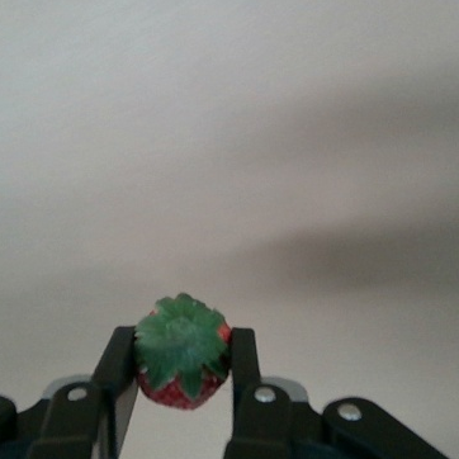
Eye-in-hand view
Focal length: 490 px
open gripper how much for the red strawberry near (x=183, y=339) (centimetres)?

Approximately 2.8 cm.

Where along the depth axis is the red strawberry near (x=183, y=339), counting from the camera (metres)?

Approximately 0.144 m.

